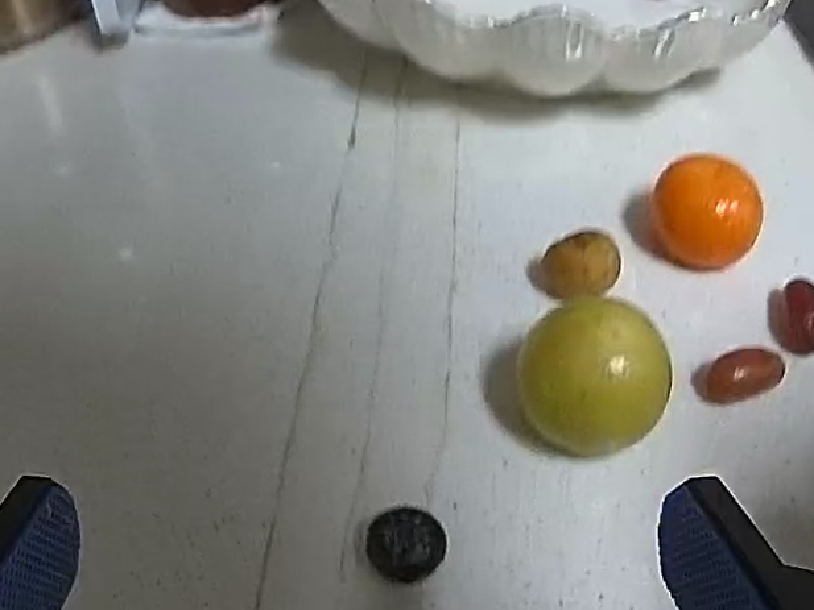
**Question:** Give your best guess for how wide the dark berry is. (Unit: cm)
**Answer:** 2.3

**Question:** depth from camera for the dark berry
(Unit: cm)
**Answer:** 21.6

